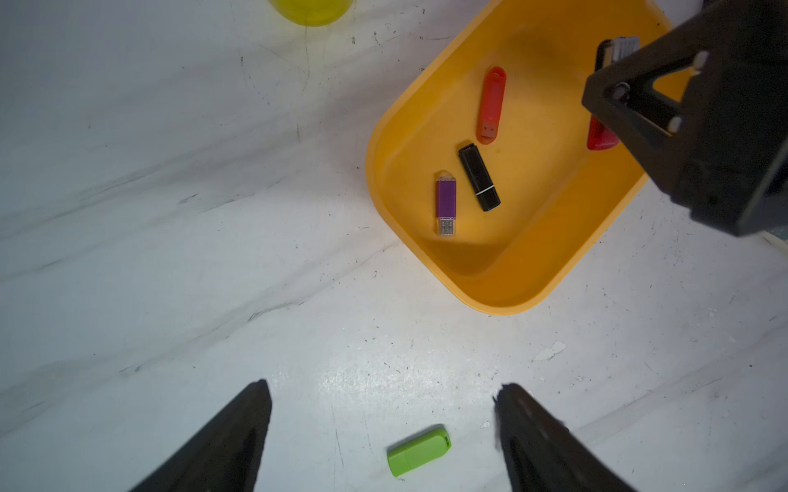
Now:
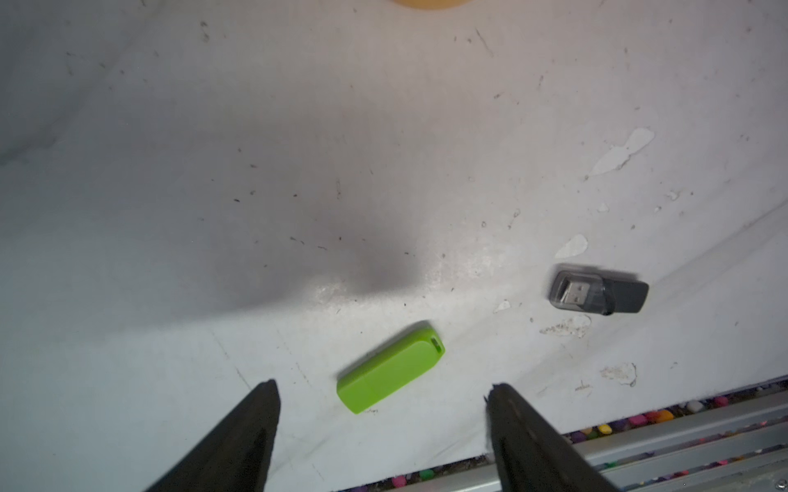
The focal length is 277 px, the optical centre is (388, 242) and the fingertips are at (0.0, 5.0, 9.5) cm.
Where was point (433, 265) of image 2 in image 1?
[450, 391]
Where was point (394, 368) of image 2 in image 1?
[422, 450]
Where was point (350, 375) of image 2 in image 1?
[396, 449]
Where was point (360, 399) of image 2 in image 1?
[399, 467]
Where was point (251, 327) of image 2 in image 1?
[351, 406]
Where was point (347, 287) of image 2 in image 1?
[405, 395]
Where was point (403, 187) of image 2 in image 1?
[442, 349]
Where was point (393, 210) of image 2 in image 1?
[435, 359]
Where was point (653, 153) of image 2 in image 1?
[567, 355]
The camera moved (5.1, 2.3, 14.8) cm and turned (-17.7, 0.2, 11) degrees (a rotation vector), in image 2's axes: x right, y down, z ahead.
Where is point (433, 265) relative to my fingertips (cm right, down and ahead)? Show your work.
Match in image 1: (450, 391)
Lens distortion: small, but non-square pixels can throw off triangulation
Estimated depth ≈ 13.6 cm
Right of the camera = (x - centre x) * depth / focal length = (433 - 388) * 13.6 / 277 = 2.2 cm
Down from the camera = (y - centre y) * depth / focal length = (265 - 242) * 13.6 / 277 = 1.1 cm
Offset = (right, down, depth) - fingertips = (2.2, 1.1, 13.6) - (0.0, 5.0, 9.5) = (2.2, -3.9, 4.1) cm
Would the fingertips close on that exact spot? no
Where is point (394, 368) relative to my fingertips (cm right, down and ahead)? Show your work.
Match in image 1: (422, 450)
Lens distortion: small, but non-square pixels can throw off triangulation
Estimated depth ≈ 14.1 cm
Right of the camera ≈ 0.3 cm
Down from the camera ≈ 6.0 cm
Offset = (right, down, depth) - fingertips = (0.3, 6.0, 14.1) - (0.0, 5.0, 9.5) = (0.3, 1.0, 4.6) cm
Would the fingertips close on that exact spot? no
